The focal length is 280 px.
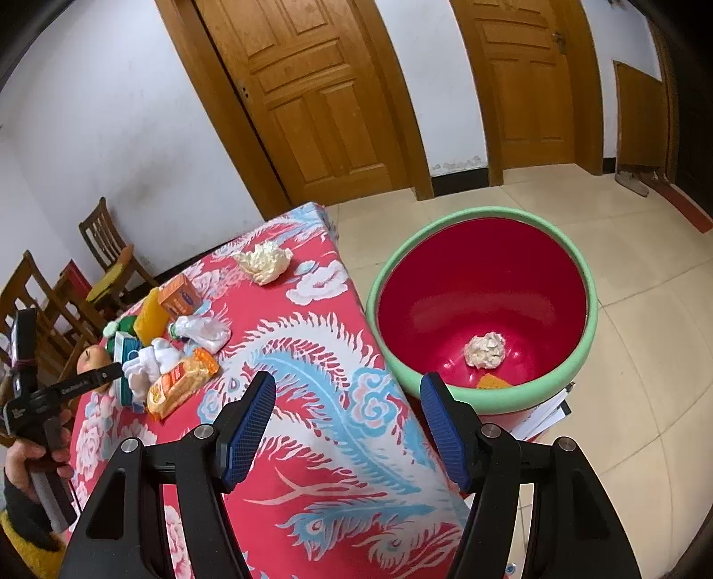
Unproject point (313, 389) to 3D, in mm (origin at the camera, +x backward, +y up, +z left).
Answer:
(-196, -62, 28)

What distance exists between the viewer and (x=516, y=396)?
164mm

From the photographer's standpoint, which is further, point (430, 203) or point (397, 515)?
point (430, 203)

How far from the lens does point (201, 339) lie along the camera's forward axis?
0.256 metres

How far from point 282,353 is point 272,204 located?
58.81 inches

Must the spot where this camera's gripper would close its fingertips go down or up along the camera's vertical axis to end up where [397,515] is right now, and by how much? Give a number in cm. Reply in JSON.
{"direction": "down", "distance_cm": 7.8}

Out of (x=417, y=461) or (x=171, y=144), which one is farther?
(x=171, y=144)

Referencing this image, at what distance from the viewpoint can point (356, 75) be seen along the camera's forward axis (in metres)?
1.103

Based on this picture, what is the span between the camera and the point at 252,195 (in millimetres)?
1419

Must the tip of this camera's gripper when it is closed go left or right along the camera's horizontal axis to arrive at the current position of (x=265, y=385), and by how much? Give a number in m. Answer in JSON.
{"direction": "left", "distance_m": 0.035}

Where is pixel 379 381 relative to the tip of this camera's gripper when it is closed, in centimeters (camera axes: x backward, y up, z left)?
(-5.3, -1.6, -1.8)

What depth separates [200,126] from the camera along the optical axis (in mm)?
1075

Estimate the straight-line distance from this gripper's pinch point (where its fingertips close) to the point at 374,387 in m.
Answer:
0.057

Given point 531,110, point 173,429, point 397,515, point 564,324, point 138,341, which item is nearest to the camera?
point 397,515

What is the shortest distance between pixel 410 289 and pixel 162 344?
0.314 metres

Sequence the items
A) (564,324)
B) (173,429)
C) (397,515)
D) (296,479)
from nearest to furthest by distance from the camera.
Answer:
1. (397,515)
2. (296,479)
3. (173,429)
4. (564,324)

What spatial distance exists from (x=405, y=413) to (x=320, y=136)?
164.5cm

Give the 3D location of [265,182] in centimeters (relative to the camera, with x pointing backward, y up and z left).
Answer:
(-145.6, 72.1, 50.1)

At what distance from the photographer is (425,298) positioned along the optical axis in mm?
378

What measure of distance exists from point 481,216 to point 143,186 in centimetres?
187.2

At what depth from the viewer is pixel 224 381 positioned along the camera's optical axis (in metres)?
0.230

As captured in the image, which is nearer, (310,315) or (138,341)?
(310,315)

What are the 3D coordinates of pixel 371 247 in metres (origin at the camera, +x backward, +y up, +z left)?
(-1.282, 0.272, -0.100)

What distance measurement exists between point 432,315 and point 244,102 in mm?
1652

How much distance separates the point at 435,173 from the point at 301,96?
875 millimetres

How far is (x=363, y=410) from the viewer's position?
171 millimetres

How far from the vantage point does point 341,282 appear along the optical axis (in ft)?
0.888
